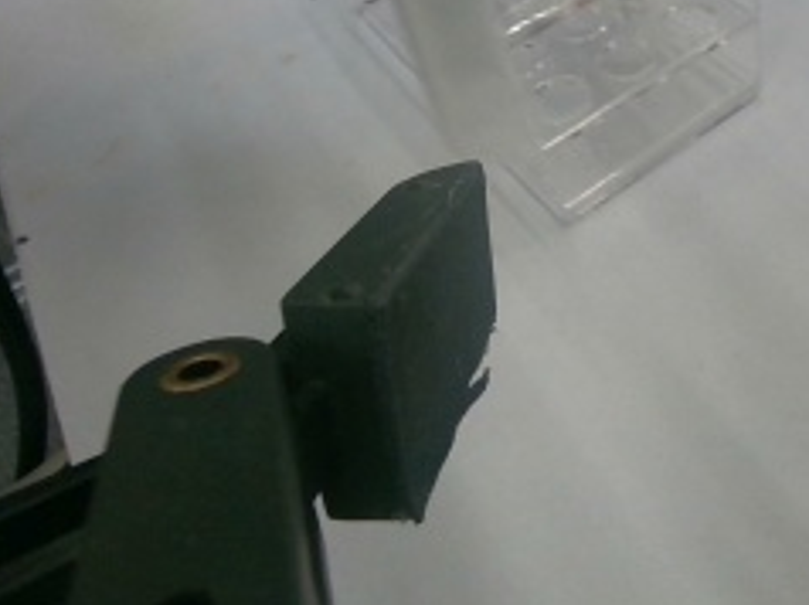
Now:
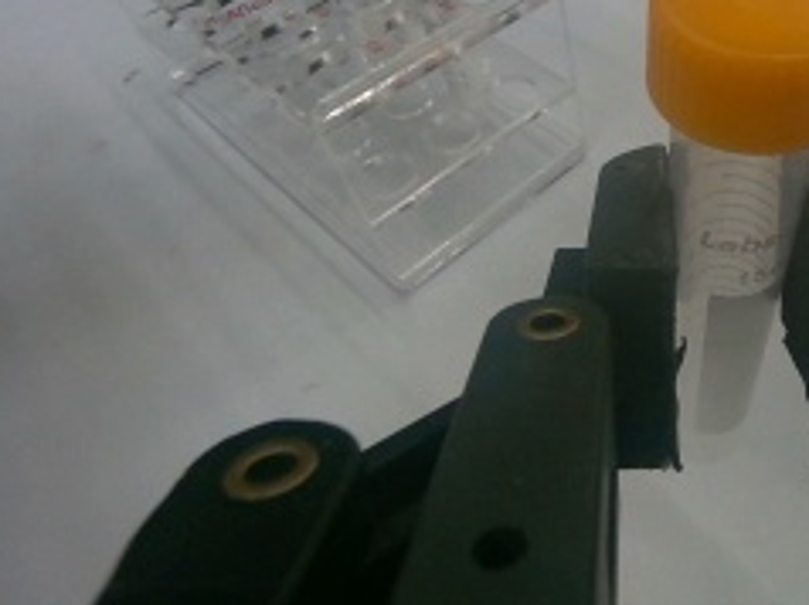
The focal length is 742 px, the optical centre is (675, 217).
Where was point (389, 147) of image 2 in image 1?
[561, 71]
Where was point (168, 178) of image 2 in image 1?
[347, 93]
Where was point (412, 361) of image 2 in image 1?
[572, 294]
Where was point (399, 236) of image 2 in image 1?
[563, 165]
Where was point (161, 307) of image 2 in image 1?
[337, 217]
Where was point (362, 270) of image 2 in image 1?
[525, 196]
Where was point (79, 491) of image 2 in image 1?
hidden
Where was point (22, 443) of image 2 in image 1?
[216, 332]
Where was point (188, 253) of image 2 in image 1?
[363, 166]
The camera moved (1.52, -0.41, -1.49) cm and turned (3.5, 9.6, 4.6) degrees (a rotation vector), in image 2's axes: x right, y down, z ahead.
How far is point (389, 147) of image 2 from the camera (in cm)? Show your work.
In image 1: (561, 71)
Lens distortion: small
With the camera's turn undone = (561, 71) rotated by (-3.5, -9.6, -4.6) degrees = (421, 127)
Shift in x = 421 − 389 = 32 px
Pixels from centre = 421 − 675 = -254 px
Depth = (focal length × move right − pixels from centre × move ahead) ÷ shift = (742 × 1.52 − (-254) × (-1.49)) ÷ 32 = (1127.84 − 378.46) ÷ 32 = 749.38 ÷ 32 = 23.4 cm
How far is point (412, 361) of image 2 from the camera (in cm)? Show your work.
In image 1: (572, 294)
Lens distortion: small
With the camera's turn undone = (572, 294) rotated by (-3.5, -9.6, -4.6) degrees = (448, 358)
Shift in x = 448 − 412 = 36 px
Pixels from centre = 448 − 675 = -227 px
Depth = (focal length × move right − pixels from centre × move ahead) ÷ shift = (742 × 1.52 − (-227) × (-1.49)) ÷ 36 = (1127.84 − 338.23) ÷ 36 = 789.61 ÷ 36 = 21.9 cm
